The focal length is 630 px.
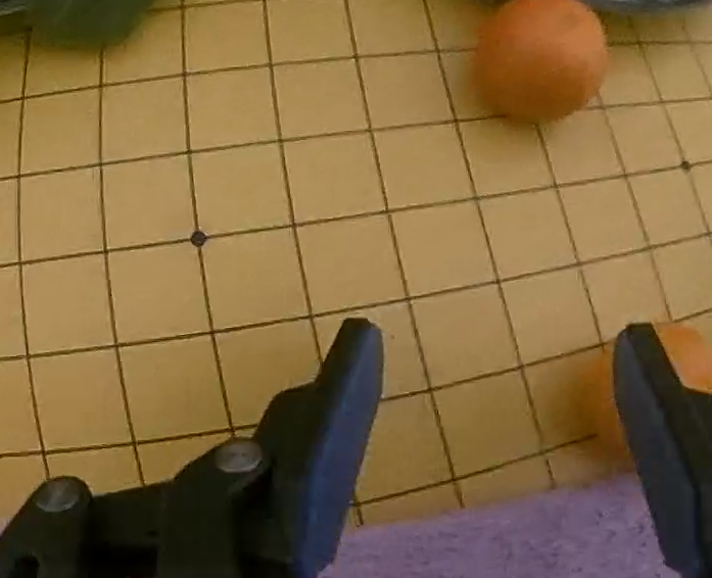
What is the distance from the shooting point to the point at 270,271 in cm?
14.8

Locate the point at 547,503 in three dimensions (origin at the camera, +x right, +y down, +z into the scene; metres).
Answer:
(0.043, 0.053, 0.140)

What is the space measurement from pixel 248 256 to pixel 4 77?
3.45 inches

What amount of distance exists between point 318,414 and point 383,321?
0.058m

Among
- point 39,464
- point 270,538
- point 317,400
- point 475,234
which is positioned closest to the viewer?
point 270,538

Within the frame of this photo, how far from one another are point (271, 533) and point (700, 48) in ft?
0.659

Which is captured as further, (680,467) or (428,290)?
(428,290)

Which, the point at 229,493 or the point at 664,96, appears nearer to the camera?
the point at 229,493

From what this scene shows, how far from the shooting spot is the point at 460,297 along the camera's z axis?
0.500ft

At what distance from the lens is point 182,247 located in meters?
0.147

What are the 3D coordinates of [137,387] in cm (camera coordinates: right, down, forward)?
(-5.1, 2.4, 13.9)

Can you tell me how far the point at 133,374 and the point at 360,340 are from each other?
0.198 ft

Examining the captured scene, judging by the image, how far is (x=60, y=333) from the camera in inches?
5.47

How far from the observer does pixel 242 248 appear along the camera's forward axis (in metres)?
0.148

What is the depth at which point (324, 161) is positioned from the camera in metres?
0.155

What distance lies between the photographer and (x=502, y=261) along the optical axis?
0.156 meters

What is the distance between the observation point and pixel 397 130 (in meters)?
0.159

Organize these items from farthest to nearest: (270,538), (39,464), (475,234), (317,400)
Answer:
(475,234) > (39,464) > (317,400) > (270,538)

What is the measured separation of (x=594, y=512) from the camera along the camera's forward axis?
0.458ft

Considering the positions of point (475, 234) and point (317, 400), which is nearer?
point (317, 400)

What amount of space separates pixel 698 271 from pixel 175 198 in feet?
0.475

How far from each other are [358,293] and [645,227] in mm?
83

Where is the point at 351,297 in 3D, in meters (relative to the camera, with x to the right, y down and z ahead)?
(-0.001, 0.002, 0.149)
